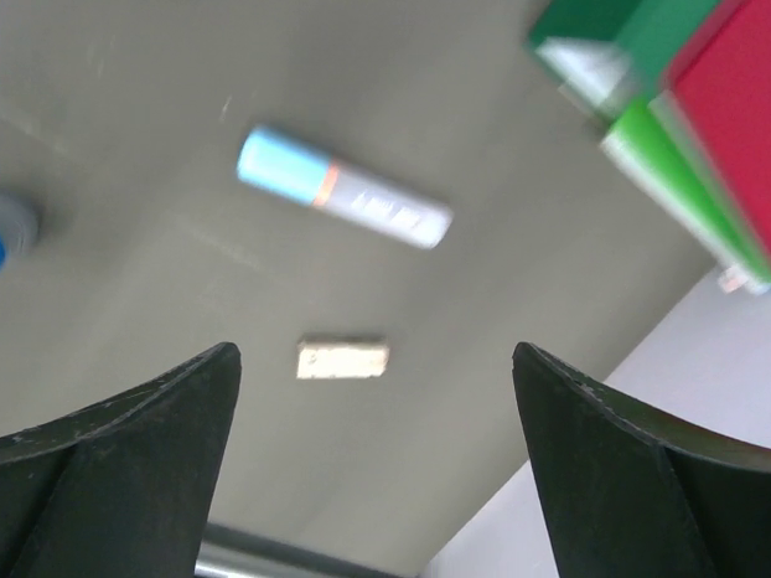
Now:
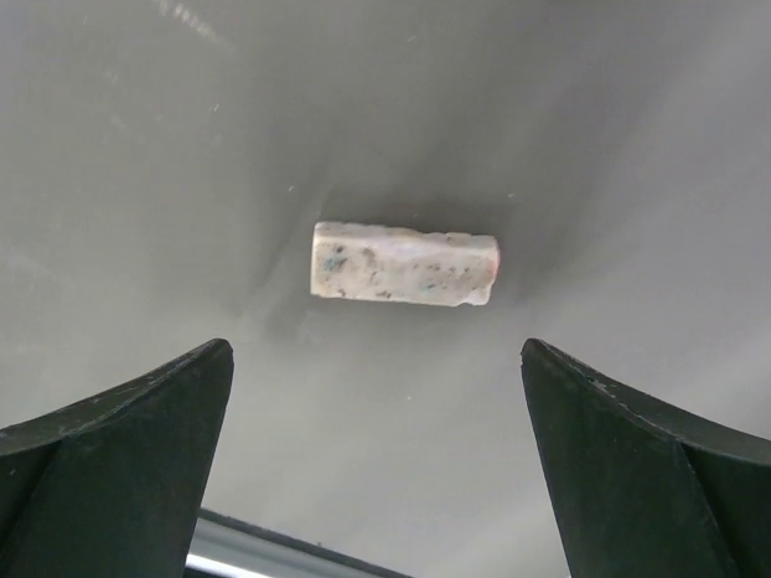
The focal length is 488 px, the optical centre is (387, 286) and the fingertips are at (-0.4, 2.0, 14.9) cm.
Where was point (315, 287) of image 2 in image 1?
[299, 374]
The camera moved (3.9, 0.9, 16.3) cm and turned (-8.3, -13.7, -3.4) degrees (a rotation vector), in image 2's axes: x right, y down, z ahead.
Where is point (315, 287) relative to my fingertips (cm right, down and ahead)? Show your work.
In image 1: (299, 374)
Lens distortion: small
Corrected for the turn = (299, 374) rotated by (8.3, 13.7, 3.4) degrees = (414, 300)
Disparity in x = 414 - 315 = 99 px
Pixels from centre = 414 - 387 = 27 px
Depth = (focal length × move right - pixels from centre × move ahead) / disparity = (488 × 3.9 - 27 × 16.3) / 99 = (1903.2 - 440.1) / 99 = 1463.1 / 99 = 14.8 cm
Right of the camera = (x - centre x) × depth / focal length = (315 - 387) × 14.8 / 488 = -2.2 cm
Down from the camera = (y - centre y) × depth / focal length = (287 - 286) × 14.8 / 488 = 0.0 cm
From the fingertips = (right, down, depth) - fingertips = (-2.2, 0.0, 14.8) - (-0.4, 2.0, 14.9) = (-1.8, -2.0, -0.1) cm
Between the fingers? maybe
